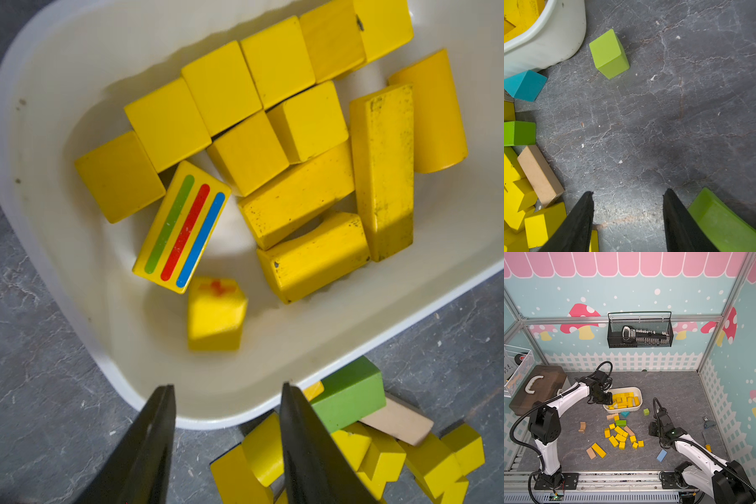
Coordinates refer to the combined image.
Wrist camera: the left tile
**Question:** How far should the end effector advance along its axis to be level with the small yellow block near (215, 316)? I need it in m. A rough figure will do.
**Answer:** About 0.05 meters.

